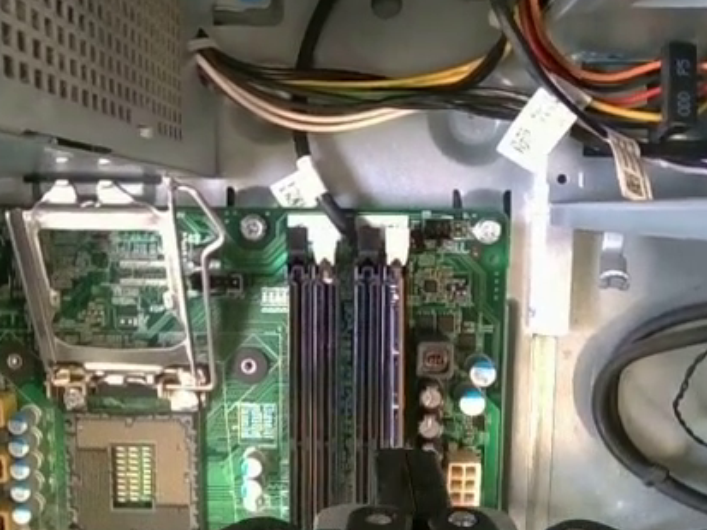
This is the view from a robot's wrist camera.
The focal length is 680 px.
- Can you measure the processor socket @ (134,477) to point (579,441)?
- Measured in 3D, the distance from the processor socket @ (134,477) to point (579,441) is 15 centimeters.
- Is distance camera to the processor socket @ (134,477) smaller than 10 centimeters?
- Nope.
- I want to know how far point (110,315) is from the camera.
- In camera coordinates, point (110,315) has a depth of 21 centimeters.
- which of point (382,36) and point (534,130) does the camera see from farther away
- Comparing point (382,36) with point (534,130), the object at greater depth is point (382,36).
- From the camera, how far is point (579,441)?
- The distance from the camera to point (579,441) is 23 centimeters.
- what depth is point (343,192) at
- In camera coordinates, point (343,192) has a depth of 22 centimeters.
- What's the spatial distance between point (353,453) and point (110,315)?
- As the crow flies, point (353,453) to point (110,315) is 9 centimeters.
